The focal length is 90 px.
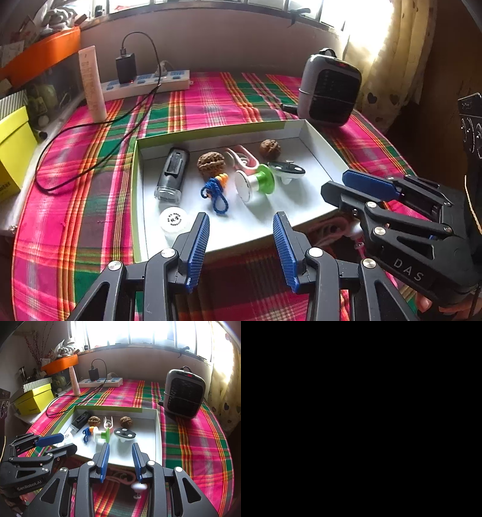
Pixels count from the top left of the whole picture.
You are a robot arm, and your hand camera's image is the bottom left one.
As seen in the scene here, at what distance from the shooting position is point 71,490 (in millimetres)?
55

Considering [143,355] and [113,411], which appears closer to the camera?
[113,411]

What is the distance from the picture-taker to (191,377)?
0.512 ft

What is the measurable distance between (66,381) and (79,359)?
0.627 ft

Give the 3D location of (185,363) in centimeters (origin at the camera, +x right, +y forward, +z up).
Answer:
(38.0, 35.3, 34.1)

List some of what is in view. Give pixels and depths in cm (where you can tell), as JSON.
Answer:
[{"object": "grey heater", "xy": [183, 393], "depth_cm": 18.6}, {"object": "yellow box", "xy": [34, 399]}, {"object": "white shallow box", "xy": [157, 426]}]

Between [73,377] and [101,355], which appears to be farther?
[101,355]

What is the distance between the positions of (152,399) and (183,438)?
7.23 inches

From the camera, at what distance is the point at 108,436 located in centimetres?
18.5

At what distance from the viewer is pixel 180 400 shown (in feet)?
0.66

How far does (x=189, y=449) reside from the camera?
160 millimetres

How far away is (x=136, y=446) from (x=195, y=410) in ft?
0.70

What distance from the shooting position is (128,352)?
1.407 ft

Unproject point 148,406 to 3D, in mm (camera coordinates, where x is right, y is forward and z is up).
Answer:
(90, 282, 49)

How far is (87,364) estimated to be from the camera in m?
0.53

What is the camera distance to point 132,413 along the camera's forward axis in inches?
9.28

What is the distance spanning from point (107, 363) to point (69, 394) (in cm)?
30.2

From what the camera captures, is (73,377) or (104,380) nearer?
(73,377)
